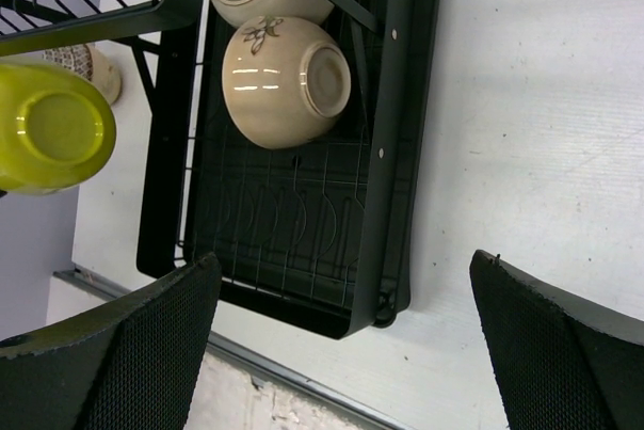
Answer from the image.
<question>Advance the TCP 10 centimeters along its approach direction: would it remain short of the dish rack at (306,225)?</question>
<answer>yep</answer>
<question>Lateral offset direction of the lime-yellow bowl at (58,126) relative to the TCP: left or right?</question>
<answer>left</answer>
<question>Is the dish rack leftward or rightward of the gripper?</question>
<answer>left</answer>
